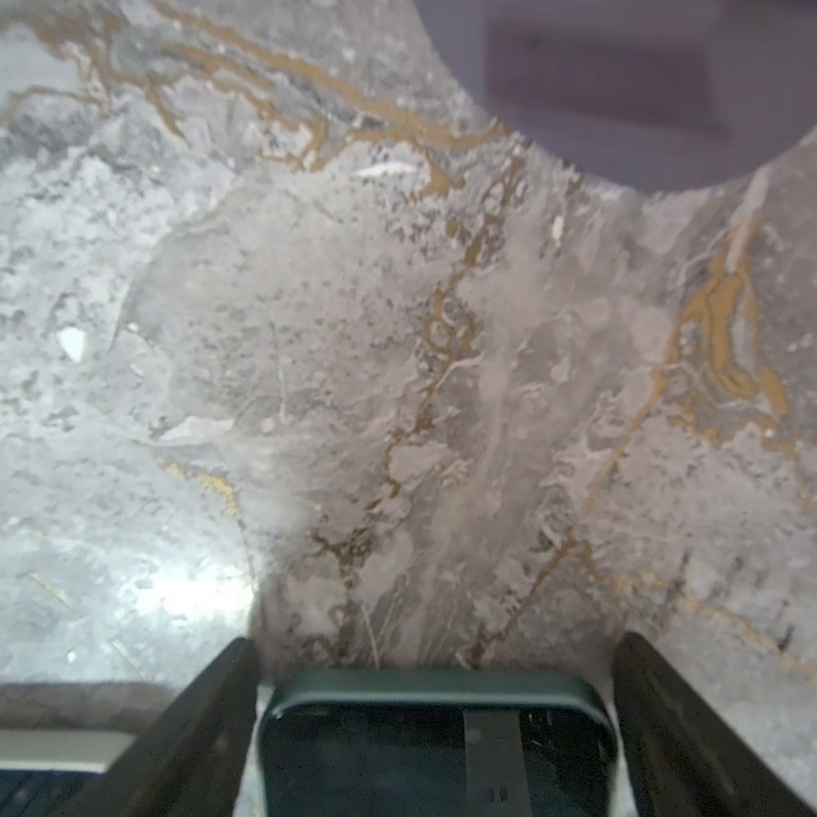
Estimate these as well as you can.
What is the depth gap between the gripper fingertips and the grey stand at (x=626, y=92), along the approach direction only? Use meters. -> 0.028 meters
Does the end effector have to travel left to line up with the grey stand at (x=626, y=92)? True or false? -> False
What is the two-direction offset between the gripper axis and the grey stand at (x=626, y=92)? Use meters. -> Right 0.034 meters, up 0.096 meters
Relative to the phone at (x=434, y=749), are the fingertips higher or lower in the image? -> Higher
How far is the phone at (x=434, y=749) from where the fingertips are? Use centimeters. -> 1.4 centimeters
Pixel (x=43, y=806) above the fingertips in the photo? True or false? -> False
